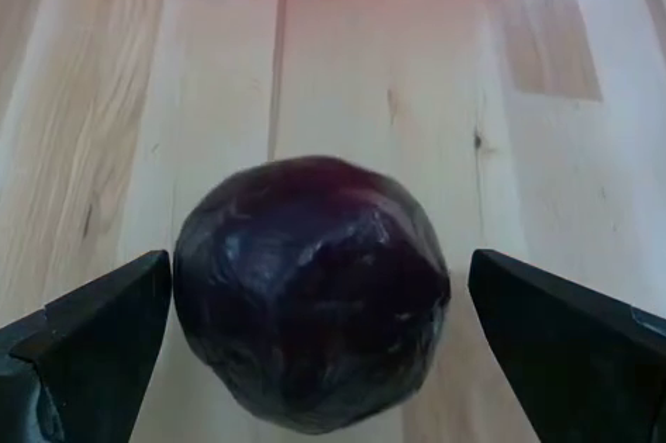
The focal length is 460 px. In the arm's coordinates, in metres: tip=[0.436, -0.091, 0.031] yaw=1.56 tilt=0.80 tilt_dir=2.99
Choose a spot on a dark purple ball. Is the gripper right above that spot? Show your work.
Dark purple ball: pixel (310, 290)
Going straight down, the gripper lands at: (321, 274)
Gap right in the image ≈ -0.007 m
Gap up in the image ≈ -0.009 m
Image right, in the arm's axes = (cos(yaw), sin(yaw)) = (cos(1.56), sin(1.56)) = (0.011, 1.000)
Image up, in the arm's axes = (-sin(yaw), cos(yaw)) = (-1.000, 0.011)
Move = gap right × image right + gap up × image up = -0.007 × (0.011, 1.000) + (-0.009) × (-1.000, 0.011) = (0.009, -0.007) m
Target = tip + move = (0.436, -0.091) + (0.009, -0.007) = (0.445, -0.098) m
Length of the move = √(0.009² + (-0.007)²) = 0.011 m
Lined up (within 0.02 m)? 0.011 < 0.02, so yes
